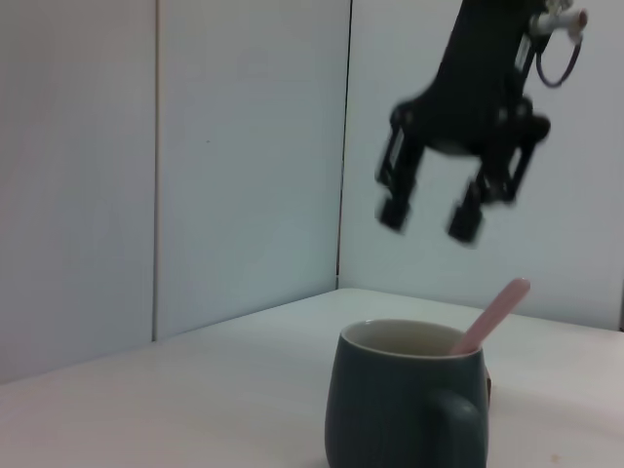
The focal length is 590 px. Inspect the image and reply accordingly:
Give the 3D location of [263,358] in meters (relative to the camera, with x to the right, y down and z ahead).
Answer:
(-0.041, 0.118, 0.576)

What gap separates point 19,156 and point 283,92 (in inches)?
15.21

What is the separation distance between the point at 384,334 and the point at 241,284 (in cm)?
40.1

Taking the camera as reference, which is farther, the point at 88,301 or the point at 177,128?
the point at 177,128

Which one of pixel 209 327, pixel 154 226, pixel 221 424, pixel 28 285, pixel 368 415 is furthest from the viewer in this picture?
pixel 209 327

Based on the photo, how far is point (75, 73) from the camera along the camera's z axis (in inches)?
19.92

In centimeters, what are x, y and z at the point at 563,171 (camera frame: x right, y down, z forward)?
(33.6, -8.5, 78.2)

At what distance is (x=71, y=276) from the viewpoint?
522 mm

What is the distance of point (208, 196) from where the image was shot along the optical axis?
666mm

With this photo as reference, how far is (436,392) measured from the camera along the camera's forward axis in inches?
11.16

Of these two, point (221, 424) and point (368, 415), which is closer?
point (368, 415)

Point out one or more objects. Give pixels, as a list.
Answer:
- pale pink handle [492,315]

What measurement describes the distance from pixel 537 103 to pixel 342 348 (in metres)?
0.603

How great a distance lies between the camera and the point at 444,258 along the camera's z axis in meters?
0.874

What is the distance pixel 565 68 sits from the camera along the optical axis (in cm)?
77.1

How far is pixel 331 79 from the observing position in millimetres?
885

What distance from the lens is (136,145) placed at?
1.865 ft

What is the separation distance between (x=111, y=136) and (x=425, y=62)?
504mm
